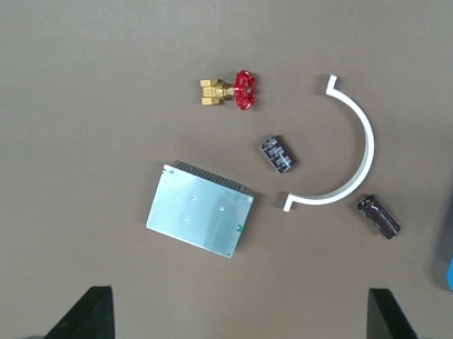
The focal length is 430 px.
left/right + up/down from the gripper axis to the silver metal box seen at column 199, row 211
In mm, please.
left by 84 millimetres / down by 62 millimetres

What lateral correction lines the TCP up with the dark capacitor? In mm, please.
right by 25 millimetres

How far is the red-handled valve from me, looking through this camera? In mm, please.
578 millimetres

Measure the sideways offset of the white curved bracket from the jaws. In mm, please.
right by 147 millimetres

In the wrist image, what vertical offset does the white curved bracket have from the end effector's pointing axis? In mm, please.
up by 30 millimetres

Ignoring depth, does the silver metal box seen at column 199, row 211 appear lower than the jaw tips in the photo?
no

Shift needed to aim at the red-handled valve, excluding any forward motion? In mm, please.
left by 38 millimetres / up by 102 millimetres

